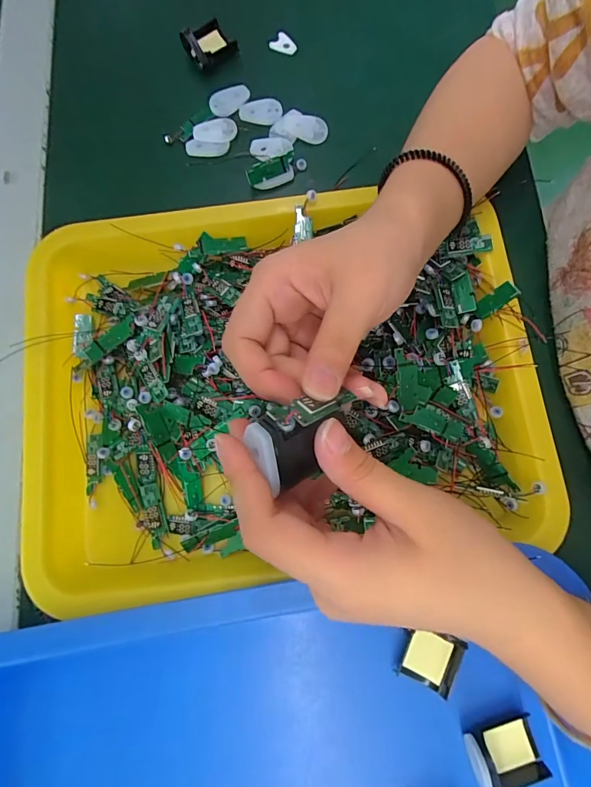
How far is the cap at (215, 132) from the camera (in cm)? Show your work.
Endpoints: (192, 130), (237, 130)
True size ≈ 3.7 cm
Size in the image = 237 - 192 = 45 px
Focal length ≈ 390 px
Distance = focal length · true size / size in the image = 390 · 3.7 / 45 = 32.1 cm
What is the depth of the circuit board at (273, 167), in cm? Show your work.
Endpoints: (247, 177), (293, 163)
True size ≈ 3.9 cm
Size in the image = √((293 - 247)² + (177 - 163)²) = 48 px
Distance = focal length · true size / size in the image = 390 · 3.9 / 48 = 31.7 cm
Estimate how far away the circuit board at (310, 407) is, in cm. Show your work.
Endpoints: (272, 419), (356, 397)
True size ≈ 3.5 cm
Size in the image = √((356 - 272)² + (419 - 397)²) = 87 px
Distance = focal length · true size / size in the image = 390 · 3.5 / 87 = 15.7 cm
